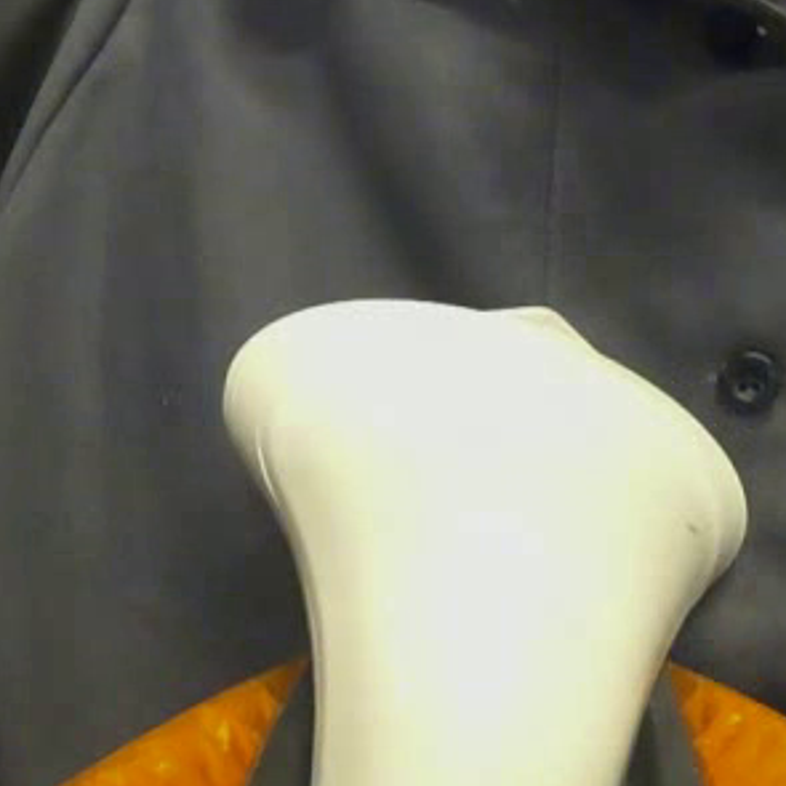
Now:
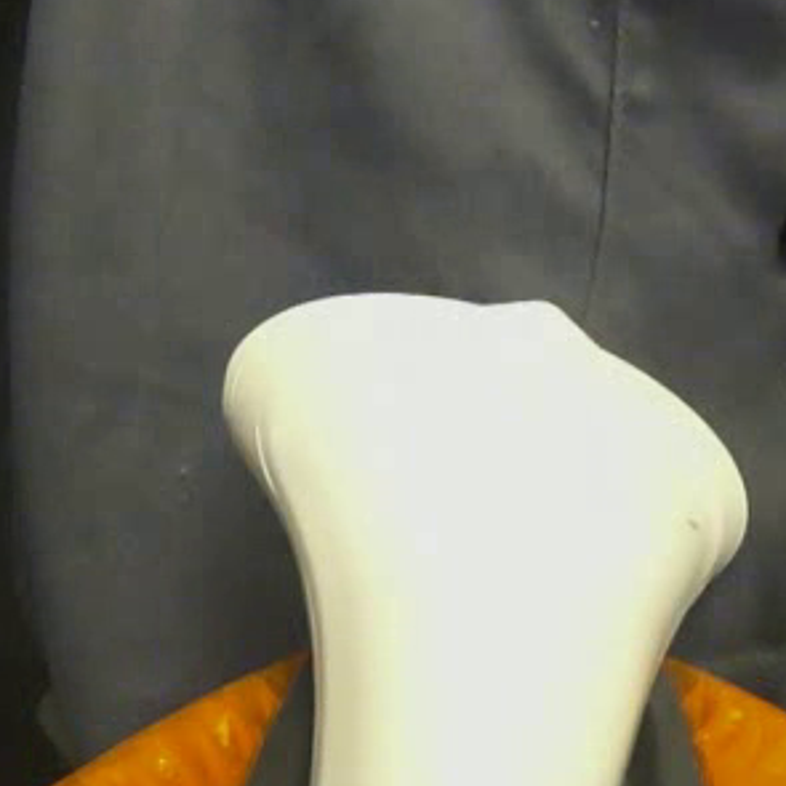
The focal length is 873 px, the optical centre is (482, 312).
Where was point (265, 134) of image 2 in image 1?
[194, 649]
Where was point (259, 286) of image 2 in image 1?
hidden
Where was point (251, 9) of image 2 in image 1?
[162, 519]
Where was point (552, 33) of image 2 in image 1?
hidden
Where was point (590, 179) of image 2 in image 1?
hidden
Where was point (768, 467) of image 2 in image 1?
out of view
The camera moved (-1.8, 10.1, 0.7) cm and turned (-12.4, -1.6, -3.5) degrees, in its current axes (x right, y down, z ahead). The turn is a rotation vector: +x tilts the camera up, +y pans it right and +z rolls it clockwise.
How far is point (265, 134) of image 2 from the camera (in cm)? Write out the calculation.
Match in image 1: (194, 649)
Lens distortion: too large to triangulate
Depth by eye: about 21.3 cm
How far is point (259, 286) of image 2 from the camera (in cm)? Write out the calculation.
Match in image 1: hidden, so can't triangulate
Depth by eye: about 21.2 cm
